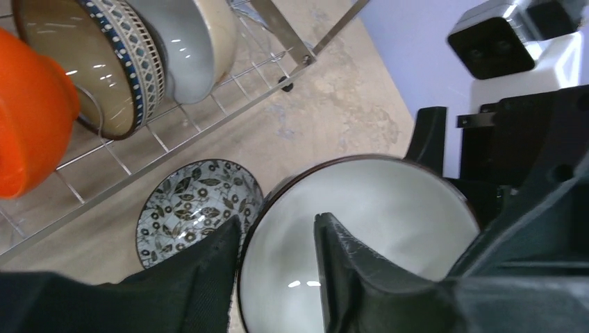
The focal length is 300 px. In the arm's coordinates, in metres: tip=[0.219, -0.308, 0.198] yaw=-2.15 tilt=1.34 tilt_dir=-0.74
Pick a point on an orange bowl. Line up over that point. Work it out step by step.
Orange bowl: at (39, 104)
Spot straight below the gripper: (283, 219)
Error right in the picture ≈ -0.118 m
Error up in the picture ≈ 0.060 m
Picture right, in the arm's axes = (cos(yaw), sin(yaw)) = (cos(-2.15), sin(-2.15)) = (-0.547, -0.837)
Picture up, in the arm's axes = (-sin(yaw), cos(yaw)) = (0.837, -0.547)
Move = error right * picture right + error up * picture up = -0.118 * (-0.547, -0.837) + 0.060 * (0.837, -0.547) = (0.115, 0.066) m
New position = tip + move = (0.219, -0.308) + (0.115, 0.066) = (0.334, -0.242) m
Length of the move = sqrt(0.115^2 + 0.066^2) = 0.133 m
Lined up to begin with (within 0.02 m)? 0.133 >= 0.02, so no
